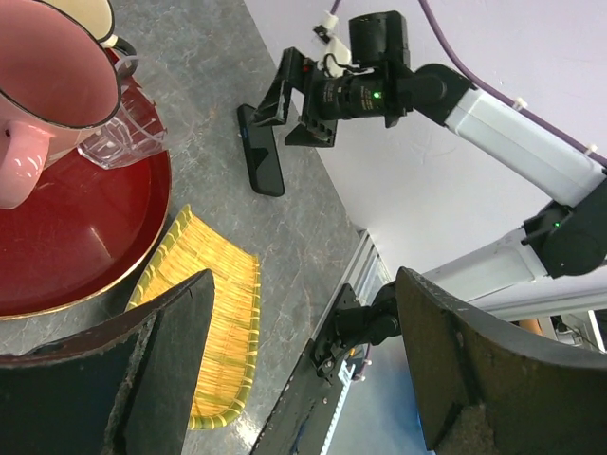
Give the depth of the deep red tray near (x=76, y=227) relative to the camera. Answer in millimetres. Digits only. 330
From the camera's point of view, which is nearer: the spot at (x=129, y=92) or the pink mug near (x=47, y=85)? pink mug near (x=47, y=85)
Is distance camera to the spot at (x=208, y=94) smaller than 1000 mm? yep
